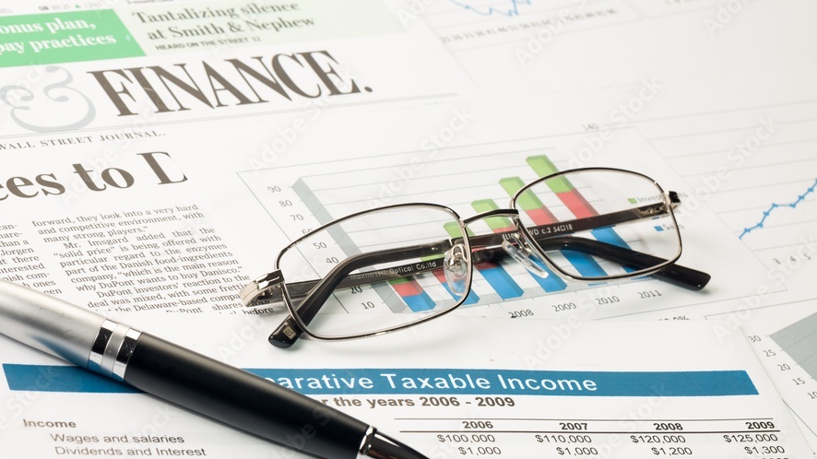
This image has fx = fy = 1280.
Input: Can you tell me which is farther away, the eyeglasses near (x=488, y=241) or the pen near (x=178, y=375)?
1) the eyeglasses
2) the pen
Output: 1)
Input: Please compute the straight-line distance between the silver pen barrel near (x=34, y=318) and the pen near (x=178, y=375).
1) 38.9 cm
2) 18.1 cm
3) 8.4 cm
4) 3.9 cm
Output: 4)
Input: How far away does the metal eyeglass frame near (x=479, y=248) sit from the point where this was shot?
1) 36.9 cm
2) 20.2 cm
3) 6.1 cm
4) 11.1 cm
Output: 1)
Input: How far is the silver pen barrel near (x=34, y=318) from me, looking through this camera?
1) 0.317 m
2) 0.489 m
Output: 1)
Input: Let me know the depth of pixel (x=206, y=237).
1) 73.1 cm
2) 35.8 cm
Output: 2)
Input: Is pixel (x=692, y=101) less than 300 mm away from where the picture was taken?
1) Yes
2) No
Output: 2)
